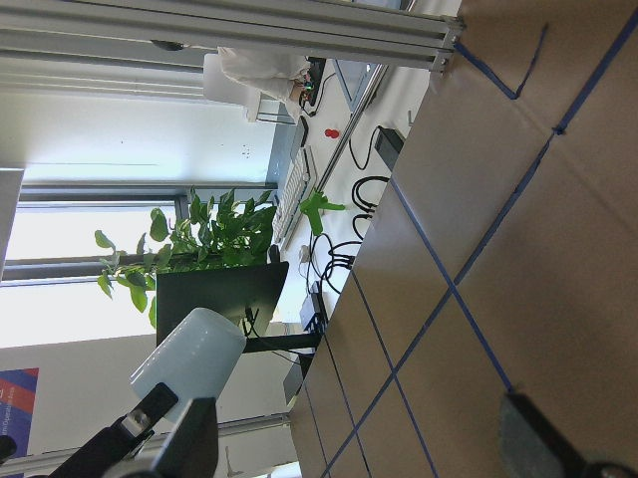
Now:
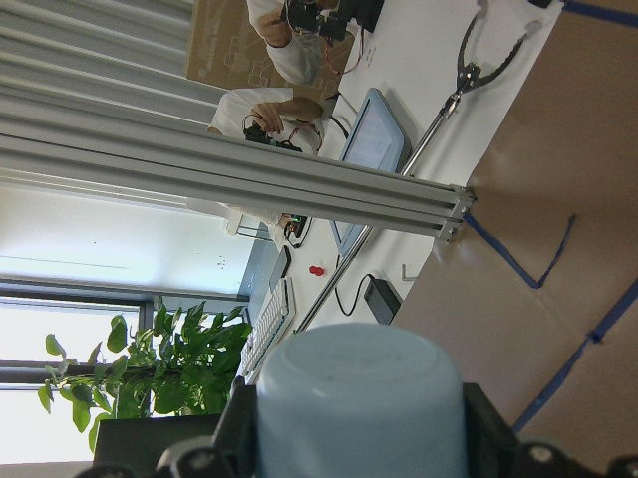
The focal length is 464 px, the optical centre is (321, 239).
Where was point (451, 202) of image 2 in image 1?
[442, 32]
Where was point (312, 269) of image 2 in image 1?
[328, 132]
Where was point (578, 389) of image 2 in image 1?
[544, 178]
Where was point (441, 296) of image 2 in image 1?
[437, 125]
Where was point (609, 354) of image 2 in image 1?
[569, 142]
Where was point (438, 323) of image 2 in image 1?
[435, 150]
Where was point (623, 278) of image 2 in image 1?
[583, 73]
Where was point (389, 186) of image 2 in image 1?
[380, 18]
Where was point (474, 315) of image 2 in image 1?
[464, 136]
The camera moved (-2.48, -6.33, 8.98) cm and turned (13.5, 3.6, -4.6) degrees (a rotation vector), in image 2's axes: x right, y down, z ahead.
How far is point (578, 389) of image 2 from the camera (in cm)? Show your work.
In image 1: (544, 178)
Lens distortion: small
With the camera's turn undone = (544, 178) rotated by (-13.5, -3.6, 4.6) degrees = (509, 304)
Disparity in y = 304 - 389 = -85 px
Pixels from centre = 304 - 239 = 65 px
Depth = (focal length × move down - pixels from centre × move ahead) / disparity = (464 × (-6.33) - 65 × 8.98) / (-85) = (-2937.12 - 583.7) / (-85) = -3520.82 / (-85) = 41.4 cm
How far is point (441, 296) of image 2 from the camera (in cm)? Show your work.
In image 1: (437, 125)
Lens distortion: small
With the camera's turn undone = (437, 125) rotated by (-13.5, -3.6, 4.6) degrees = (408, 245)
Disparity in y = 245 - 296 = -51 px
Pixels from centre = 245 - 239 = 6 px
Depth = (focal length × move down - pixels from centre × move ahead) / disparity = (464 × (-6.33) - 6 × 8.98) / (-51) = (-2937.12 - 53.88) / (-51) = -2991 / (-51) = 58.6 cm
